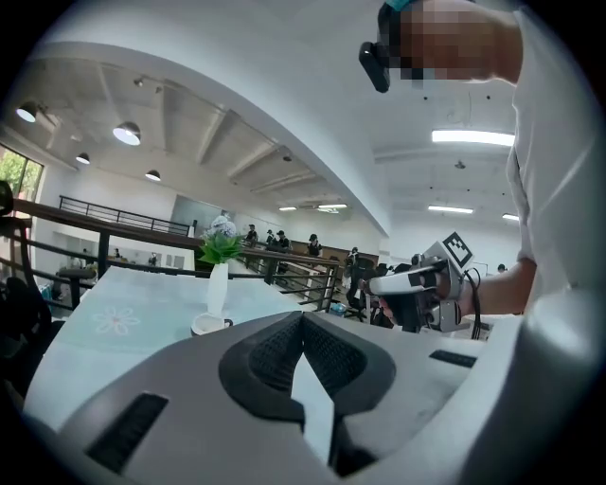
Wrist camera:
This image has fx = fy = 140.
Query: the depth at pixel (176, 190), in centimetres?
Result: approx. 407.7 centimetres
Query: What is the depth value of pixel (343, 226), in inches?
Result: approx. 217.9 inches
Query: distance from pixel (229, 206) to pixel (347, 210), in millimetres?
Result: approx. 4883 millimetres
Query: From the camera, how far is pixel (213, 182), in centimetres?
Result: approx. 493.2 centimetres
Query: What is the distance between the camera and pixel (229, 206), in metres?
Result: approx. 5.555 metres
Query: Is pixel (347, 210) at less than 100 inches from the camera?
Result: no
